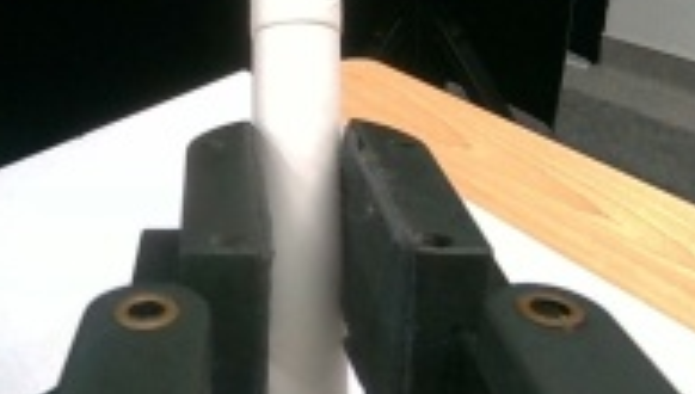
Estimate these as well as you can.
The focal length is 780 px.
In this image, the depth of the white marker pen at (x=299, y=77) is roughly 92 millimetres.
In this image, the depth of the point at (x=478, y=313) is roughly 75 millimetres.
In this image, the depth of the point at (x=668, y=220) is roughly 409 millimetres.
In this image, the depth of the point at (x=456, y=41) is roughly 1380 millimetres.
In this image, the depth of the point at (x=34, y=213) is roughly 402 millimetres.
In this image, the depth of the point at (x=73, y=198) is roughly 411 millimetres.
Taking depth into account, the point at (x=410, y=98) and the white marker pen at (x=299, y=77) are 434 millimetres apart.
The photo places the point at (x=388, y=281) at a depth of 78 millimetres.
